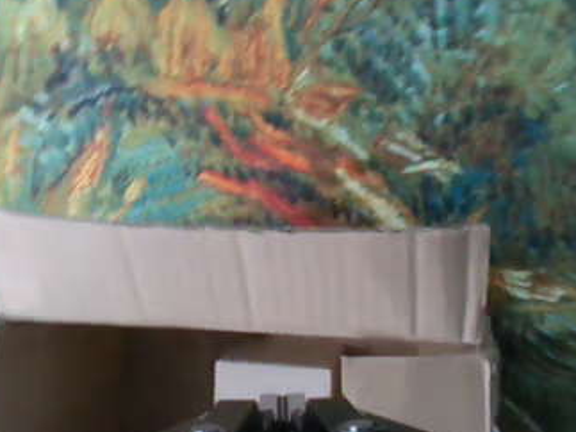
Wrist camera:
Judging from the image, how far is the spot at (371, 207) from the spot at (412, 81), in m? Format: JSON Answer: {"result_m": 0.073}
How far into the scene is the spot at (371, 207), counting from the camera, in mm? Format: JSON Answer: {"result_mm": 447}
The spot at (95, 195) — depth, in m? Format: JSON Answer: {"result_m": 0.484}
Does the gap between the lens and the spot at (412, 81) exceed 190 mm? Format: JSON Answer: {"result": true}
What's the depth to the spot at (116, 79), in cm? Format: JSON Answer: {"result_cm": 47.8}
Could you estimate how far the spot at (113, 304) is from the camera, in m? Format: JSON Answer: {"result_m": 0.321}
